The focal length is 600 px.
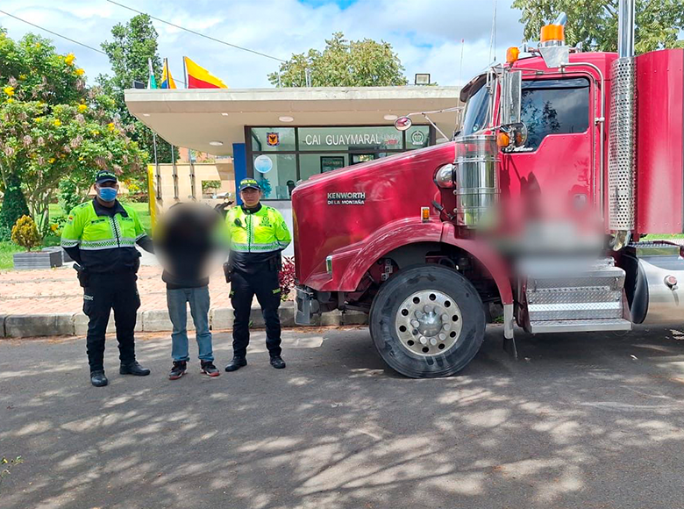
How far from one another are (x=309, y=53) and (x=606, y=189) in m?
28.1

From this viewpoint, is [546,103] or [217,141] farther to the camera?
[217,141]

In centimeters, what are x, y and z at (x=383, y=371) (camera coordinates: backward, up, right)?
(-530, -103, 37)

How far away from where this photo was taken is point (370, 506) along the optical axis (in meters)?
2.99

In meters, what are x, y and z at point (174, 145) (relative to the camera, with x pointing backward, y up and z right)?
(-17.06, 3.09, -4.73)

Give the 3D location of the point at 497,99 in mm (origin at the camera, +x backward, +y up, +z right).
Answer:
(-4922, 1265, 1272)

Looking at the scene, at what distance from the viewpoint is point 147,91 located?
10297 mm

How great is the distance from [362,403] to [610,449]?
67.7 inches

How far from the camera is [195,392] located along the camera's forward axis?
488cm

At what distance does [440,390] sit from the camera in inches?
185

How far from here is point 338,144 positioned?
12.7m

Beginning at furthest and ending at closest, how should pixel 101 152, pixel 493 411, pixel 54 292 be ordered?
pixel 101 152
pixel 54 292
pixel 493 411

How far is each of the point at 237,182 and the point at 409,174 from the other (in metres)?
10.1

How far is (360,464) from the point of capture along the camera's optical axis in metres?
3.46

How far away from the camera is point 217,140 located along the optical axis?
16.0 m

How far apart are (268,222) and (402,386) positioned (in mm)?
1832

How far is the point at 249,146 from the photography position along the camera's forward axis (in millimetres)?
12578

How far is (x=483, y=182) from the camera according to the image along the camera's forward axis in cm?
473

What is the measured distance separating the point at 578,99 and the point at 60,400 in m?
4.85

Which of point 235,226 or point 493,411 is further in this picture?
point 235,226

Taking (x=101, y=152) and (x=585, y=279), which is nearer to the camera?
(x=585, y=279)

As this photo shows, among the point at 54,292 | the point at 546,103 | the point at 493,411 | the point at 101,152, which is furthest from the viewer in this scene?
the point at 101,152

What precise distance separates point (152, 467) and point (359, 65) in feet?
92.7
